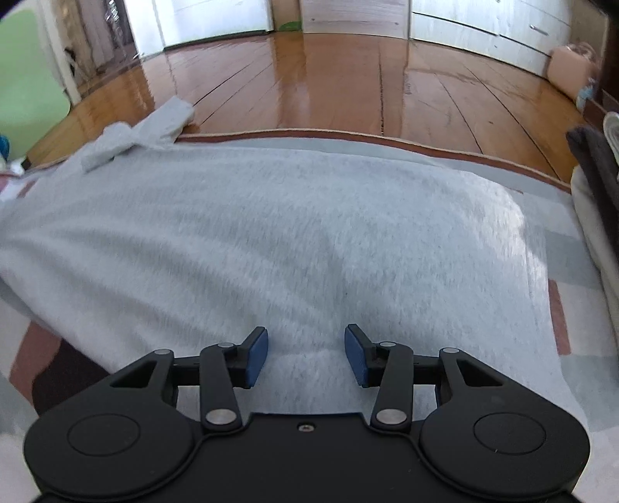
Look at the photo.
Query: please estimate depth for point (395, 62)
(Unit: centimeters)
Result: About 56.1 centimeters.
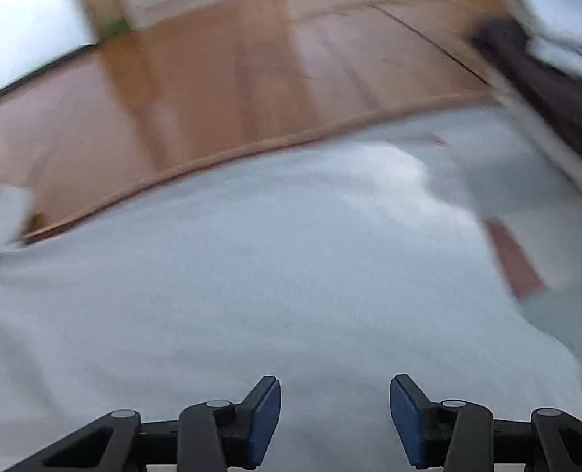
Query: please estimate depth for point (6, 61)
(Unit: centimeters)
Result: About 121.5 centimeters.
